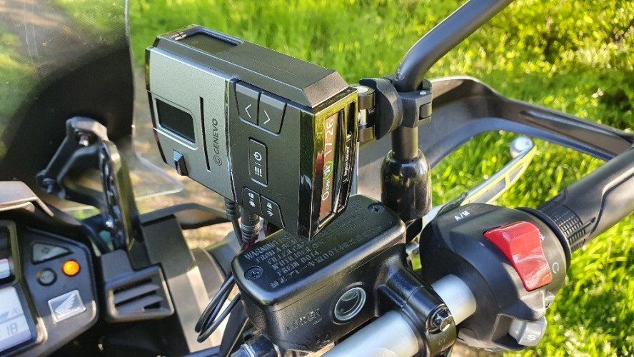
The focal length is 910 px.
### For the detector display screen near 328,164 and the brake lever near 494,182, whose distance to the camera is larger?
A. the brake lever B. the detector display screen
A

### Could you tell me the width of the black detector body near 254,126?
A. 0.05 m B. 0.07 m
B

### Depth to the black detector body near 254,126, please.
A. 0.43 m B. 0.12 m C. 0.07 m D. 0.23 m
A

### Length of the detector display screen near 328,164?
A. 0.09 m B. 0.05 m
B

